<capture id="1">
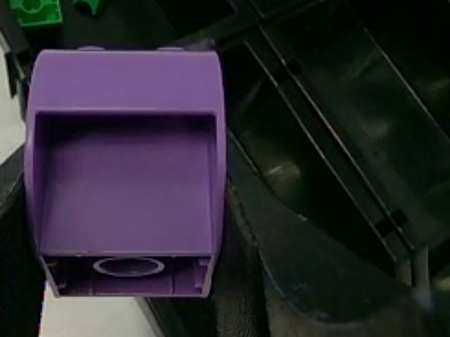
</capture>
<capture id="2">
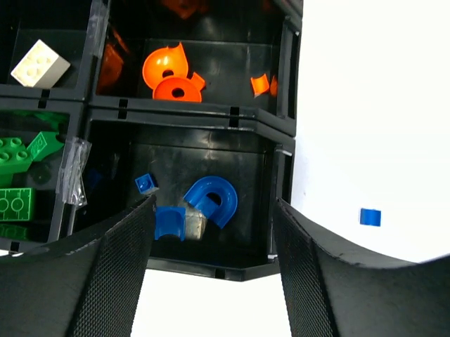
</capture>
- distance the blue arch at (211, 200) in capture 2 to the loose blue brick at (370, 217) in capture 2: 15.8 centimeters
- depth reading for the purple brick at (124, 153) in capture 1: 12.0 centimeters
